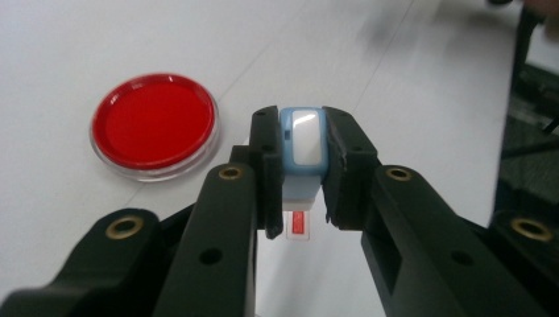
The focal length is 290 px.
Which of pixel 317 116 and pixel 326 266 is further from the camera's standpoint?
pixel 326 266

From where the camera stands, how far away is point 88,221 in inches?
6.36

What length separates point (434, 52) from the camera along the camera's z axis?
263 mm

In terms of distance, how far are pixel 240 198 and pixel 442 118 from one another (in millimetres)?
210

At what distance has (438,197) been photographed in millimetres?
69

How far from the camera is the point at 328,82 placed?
23.2 centimetres

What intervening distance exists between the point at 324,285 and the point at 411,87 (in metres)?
0.174

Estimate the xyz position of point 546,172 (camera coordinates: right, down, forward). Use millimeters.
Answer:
(984, 50, 1048)

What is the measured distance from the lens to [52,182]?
6.75 inches

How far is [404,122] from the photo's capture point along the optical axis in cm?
21.7

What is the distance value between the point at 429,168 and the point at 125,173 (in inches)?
7.80

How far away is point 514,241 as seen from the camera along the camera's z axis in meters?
0.058

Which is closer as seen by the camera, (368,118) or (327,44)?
(368,118)

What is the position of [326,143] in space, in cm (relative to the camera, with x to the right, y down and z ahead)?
(1.6, -0.5, 10.1)

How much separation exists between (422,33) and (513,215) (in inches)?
10.41

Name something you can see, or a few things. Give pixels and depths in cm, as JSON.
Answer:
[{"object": "small blue-and-white stamp", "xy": [303, 140], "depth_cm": 10.1}]

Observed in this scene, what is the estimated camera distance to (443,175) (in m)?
0.197
